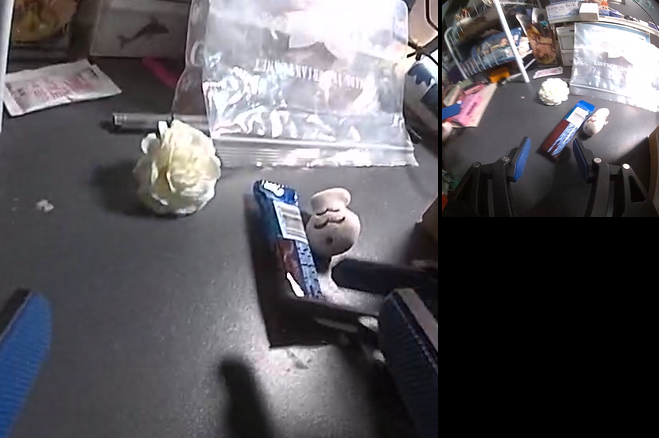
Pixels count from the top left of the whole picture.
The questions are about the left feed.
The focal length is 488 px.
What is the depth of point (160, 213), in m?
0.28
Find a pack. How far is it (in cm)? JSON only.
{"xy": [285, 238], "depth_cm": 27.2}
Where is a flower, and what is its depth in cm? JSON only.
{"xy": [178, 170], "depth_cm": 27.0}
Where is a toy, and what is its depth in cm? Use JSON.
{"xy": [333, 230], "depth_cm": 28.4}
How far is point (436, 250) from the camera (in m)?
0.34
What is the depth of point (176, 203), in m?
0.27
